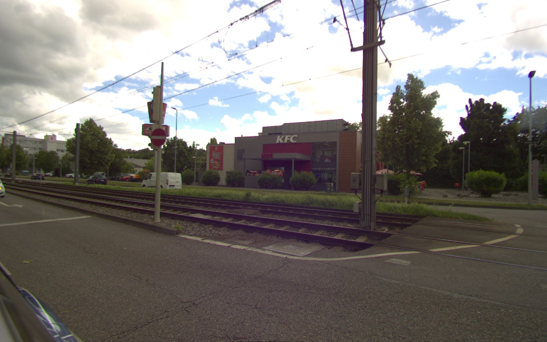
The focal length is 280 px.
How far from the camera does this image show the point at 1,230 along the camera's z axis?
284 inches

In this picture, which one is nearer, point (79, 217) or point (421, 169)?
point (79, 217)

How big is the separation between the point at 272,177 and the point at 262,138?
10.7m

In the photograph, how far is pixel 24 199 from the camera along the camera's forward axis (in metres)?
17.1

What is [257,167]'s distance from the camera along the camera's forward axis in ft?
144

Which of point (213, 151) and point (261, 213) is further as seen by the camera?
point (213, 151)

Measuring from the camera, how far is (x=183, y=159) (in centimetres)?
5465

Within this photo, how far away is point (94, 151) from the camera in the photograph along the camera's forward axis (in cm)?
5353

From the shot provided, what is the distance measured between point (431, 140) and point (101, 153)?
55178 millimetres

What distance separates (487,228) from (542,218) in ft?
17.4

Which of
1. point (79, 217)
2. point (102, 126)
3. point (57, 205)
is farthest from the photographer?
point (102, 126)

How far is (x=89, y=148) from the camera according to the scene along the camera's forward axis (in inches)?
2064

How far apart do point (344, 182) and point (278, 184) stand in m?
8.92

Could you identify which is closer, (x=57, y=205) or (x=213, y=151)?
(x=57, y=205)

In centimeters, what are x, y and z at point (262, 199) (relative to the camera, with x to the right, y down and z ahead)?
(-35, 157, 1549)

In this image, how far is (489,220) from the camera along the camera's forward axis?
9.02 meters

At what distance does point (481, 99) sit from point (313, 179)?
3112 centimetres

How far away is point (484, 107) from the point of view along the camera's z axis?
4247 centimetres

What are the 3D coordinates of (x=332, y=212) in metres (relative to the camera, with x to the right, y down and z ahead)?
(2.62, 1.70, 11.78)

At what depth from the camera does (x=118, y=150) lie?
64.7 metres

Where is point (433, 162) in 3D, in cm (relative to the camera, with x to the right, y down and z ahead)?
(1221, -52, 2112)

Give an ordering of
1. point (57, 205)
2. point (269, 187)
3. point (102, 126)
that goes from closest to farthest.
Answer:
point (57, 205) → point (269, 187) → point (102, 126)

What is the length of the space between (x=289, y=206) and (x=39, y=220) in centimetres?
922
